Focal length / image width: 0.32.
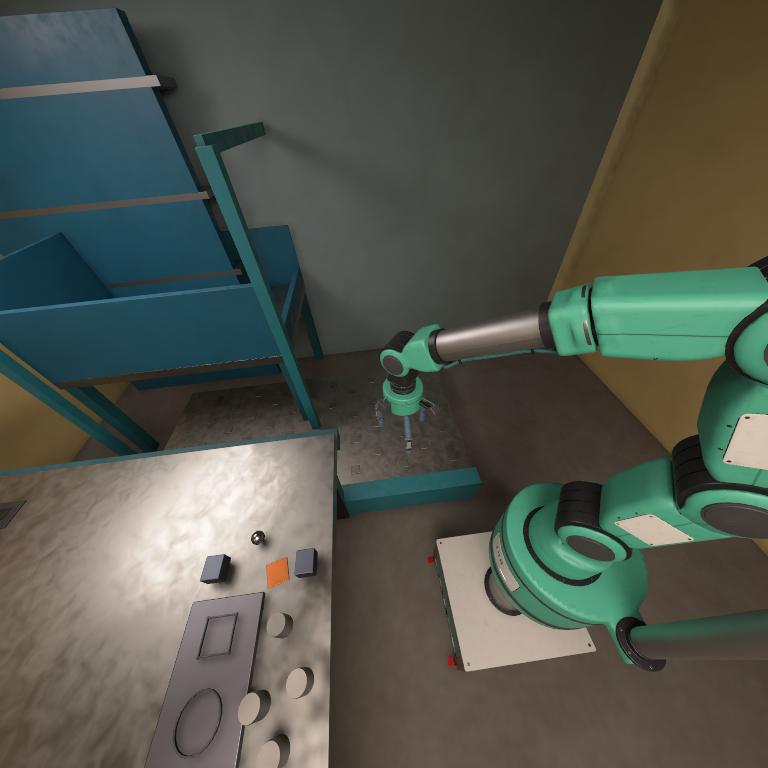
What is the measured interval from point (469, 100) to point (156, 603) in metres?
2.94

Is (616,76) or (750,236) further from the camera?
(616,76)

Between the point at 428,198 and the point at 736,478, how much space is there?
2.35 meters

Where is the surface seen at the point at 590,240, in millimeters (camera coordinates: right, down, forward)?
(1842, -1280, 2485)

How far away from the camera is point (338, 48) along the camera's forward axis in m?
1.57

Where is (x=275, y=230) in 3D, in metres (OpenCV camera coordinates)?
(-0.838, -1.186, 2.152)

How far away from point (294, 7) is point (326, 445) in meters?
2.26

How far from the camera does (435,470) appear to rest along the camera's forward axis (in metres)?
1.87

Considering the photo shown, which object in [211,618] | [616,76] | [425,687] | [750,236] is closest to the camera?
[211,618]

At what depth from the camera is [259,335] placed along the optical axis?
1633 millimetres

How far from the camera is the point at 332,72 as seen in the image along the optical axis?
1.63m

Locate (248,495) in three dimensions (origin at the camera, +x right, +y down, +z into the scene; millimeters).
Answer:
(-543, 446, 1115)

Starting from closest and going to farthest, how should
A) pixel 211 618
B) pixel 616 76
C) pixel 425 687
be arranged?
1. pixel 211 618
2. pixel 425 687
3. pixel 616 76

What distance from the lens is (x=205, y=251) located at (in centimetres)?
202.1

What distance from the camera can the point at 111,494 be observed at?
3.792ft

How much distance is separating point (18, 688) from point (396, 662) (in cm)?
132.7

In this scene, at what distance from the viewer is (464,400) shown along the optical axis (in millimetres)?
2494

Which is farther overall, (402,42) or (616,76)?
(616,76)

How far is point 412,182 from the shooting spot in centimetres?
204.8

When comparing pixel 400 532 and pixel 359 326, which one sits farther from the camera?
pixel 359 326

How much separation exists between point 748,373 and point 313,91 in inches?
93.25

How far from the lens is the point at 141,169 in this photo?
167.0cm

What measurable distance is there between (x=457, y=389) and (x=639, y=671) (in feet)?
6.21
